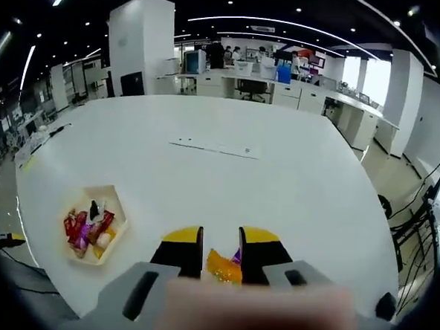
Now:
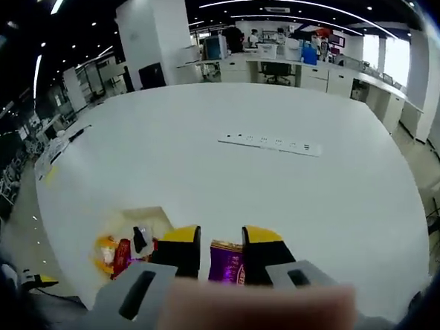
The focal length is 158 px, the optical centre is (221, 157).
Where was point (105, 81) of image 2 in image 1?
[88, 83]
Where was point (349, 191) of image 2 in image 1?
[283, 187]
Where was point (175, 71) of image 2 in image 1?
[154, 82]
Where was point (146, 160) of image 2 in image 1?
[111, 155]
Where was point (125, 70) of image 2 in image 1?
[108, 75]
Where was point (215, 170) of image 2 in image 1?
[162, 164]
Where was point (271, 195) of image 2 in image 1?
[203, 185]
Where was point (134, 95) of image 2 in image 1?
[114, 101]
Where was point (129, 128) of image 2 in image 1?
[103, 129]
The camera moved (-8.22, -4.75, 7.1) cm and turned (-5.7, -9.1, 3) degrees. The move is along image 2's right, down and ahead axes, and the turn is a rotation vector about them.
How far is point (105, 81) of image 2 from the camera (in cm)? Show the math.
Match in image 1: (88, 83)
Lens distortion: too large to triangulate
Estimated depth: about 507.9 cm
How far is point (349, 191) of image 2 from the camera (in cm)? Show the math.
Match in image 1: (283, 187)
Lens distortion: too large to triangulate
Estimated depth: about 26.6 cm
